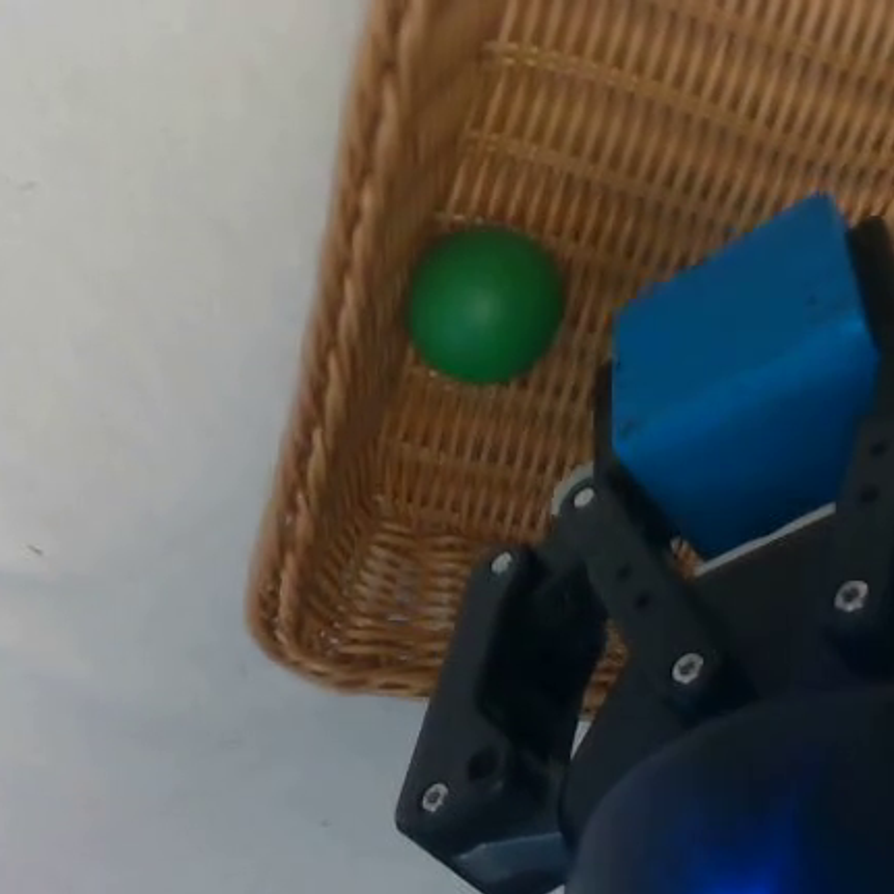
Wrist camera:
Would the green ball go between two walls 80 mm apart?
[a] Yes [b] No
a
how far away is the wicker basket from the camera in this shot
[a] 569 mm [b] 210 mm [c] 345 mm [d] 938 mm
c
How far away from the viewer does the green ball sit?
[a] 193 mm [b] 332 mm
b
